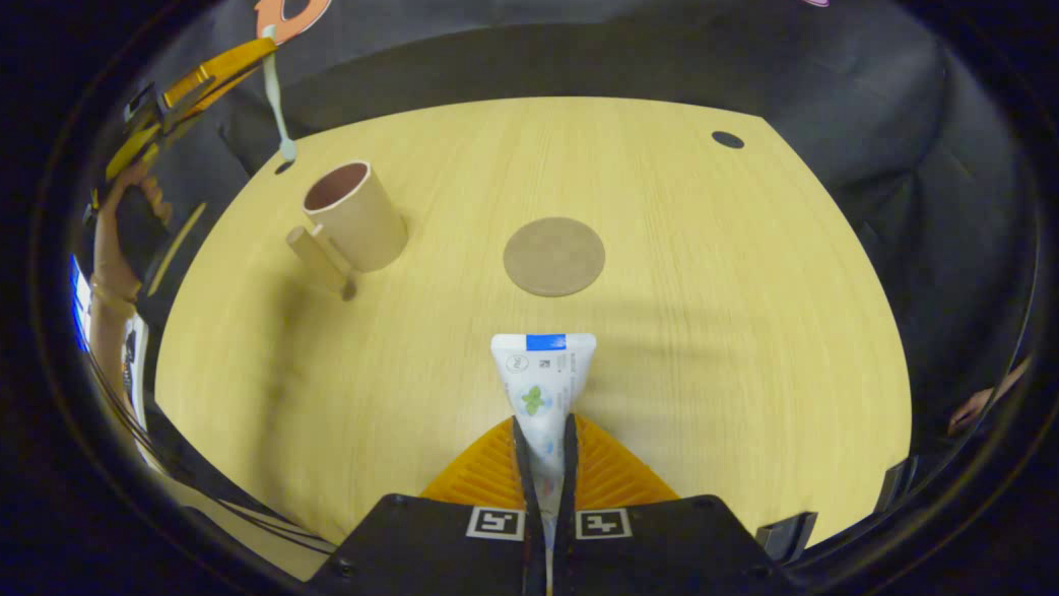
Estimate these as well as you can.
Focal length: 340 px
Q1. Suppose a toy car drives from the cup straight to the photo's right side. Does it have to cross the middle of the photo?
1: no
2: yes
A1. 2: yes

Q2. If this photo were flipped vertically, which side of the white toothpaste tube would the cup appear on, left or right?
1: right
2: left
A2. 2: left

Q3. Trimming the image upward from its lower edge, which of the white toothpaste tube or the cup is the last to be trimmed off?
1: the white toothpaste tube
2: the cup
A3. 2: the cup

Q4. If the cup and the white toothpaste tube were slid sideways until both sat on one line of sight from the camera, which would block the view of the other, the white toothpaste tube or the cup?
1: the white toothpaste tube
2: the cup
A4. 1: the white toothpaste tube

